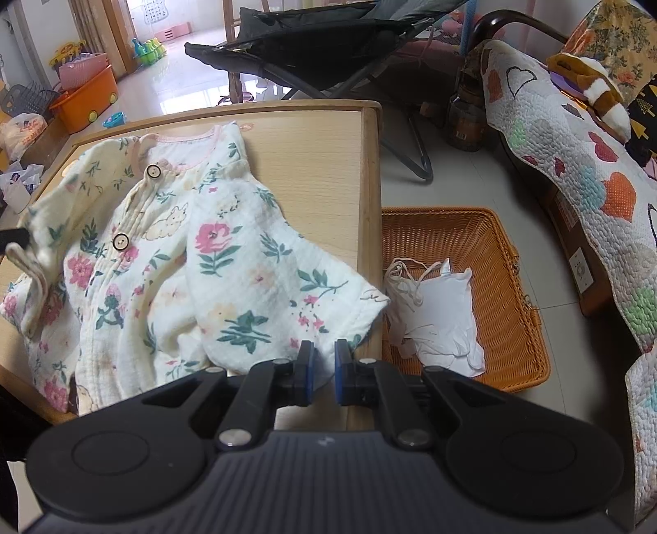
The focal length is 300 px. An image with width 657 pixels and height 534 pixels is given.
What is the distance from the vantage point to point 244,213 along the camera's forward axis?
7.67 inches

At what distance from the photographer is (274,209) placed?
22.1cm

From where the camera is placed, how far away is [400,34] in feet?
1.733

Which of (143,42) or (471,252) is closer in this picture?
(471,252)

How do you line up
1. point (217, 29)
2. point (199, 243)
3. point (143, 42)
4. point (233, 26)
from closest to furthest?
1. point (199, 243)
2. point (233, 26)
3. point (143, 42)
4. point (217, 29)

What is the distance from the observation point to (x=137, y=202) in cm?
23.5

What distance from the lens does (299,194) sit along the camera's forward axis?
0.811 feet

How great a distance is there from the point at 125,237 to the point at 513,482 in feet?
0.936

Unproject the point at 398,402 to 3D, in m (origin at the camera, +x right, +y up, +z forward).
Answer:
(0.018, -0.032, 0.070)

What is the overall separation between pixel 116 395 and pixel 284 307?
0.428 feet

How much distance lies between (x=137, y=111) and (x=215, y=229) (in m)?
1.984

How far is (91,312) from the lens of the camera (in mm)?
175

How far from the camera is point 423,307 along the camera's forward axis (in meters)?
0.680

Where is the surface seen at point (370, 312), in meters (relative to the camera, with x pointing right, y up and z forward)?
(0.026, -0.021, 0.169)

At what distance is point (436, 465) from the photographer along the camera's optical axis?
0.150 ft

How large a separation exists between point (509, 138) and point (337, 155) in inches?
28.70

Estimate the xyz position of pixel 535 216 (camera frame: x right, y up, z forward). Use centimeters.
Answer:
(71.3, 19.7, 84.0)

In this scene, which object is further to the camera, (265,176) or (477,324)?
(477,324)

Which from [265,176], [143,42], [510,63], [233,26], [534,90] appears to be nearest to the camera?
[265,176]

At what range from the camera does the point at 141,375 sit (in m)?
0.160

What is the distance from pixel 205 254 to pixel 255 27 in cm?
110.3

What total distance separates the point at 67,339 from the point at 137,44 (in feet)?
11.059

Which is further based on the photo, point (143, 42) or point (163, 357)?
point (143, 42)
